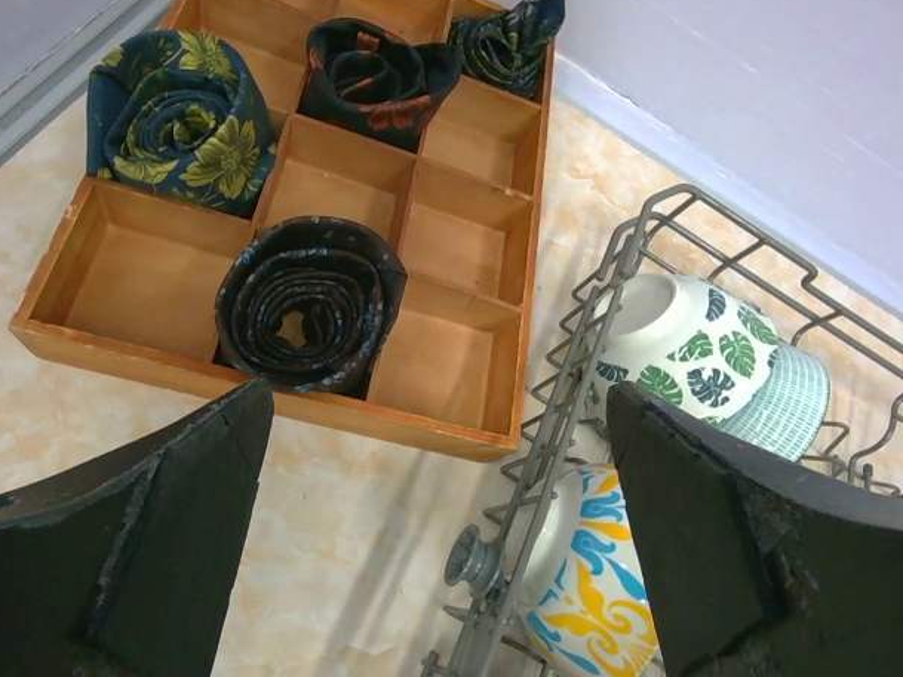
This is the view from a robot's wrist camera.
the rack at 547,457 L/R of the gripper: Right
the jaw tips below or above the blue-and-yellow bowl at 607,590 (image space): Above
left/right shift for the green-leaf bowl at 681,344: Right by 13 centimeters
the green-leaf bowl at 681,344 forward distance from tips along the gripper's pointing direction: 11 centimeters
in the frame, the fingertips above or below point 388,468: Above
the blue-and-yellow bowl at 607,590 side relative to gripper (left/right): Right
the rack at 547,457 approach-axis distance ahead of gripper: 6 centimeters
